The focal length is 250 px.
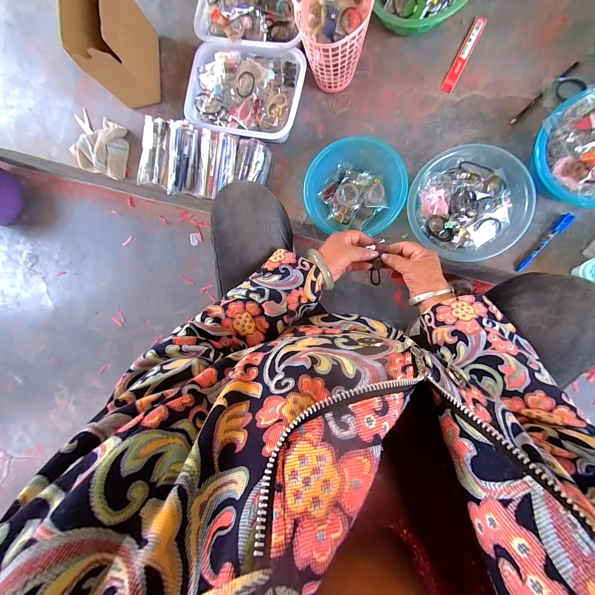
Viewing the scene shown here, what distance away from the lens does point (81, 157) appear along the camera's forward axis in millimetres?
739

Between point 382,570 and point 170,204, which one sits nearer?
point 382,570

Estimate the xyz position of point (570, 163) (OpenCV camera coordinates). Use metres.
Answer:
(0.541, -0.267, 0.504)

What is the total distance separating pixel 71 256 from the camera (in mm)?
1003

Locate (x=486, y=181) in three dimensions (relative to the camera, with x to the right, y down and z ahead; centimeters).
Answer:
(39.7, -24.5, 53.5)

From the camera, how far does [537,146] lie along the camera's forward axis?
1.702 ft

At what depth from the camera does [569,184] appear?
511 mm

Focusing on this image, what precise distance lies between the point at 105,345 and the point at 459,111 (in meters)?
1.373

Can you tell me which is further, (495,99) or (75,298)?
(75,298)

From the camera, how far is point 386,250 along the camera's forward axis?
436 millimetres

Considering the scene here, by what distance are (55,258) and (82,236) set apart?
0.135 m

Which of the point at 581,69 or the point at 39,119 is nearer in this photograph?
the point at 581,69

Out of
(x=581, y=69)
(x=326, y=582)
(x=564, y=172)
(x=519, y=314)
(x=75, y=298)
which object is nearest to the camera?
(x=326, y=582)

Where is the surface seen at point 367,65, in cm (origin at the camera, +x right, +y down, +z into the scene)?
(17.5, -57.6, 63.1)

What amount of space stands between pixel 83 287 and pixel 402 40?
1302 millimetres

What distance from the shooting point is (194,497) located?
142mm

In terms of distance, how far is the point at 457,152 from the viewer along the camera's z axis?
555 millimetres

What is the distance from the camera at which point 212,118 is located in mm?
653

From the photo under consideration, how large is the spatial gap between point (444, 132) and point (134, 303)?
1110mm

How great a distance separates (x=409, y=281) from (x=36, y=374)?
1508 mm

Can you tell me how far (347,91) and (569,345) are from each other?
70.0 centimetres

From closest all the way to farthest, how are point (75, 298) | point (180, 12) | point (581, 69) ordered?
point (581, 69) → point (180, 12) → point (75, 298)

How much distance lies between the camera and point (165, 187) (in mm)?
680
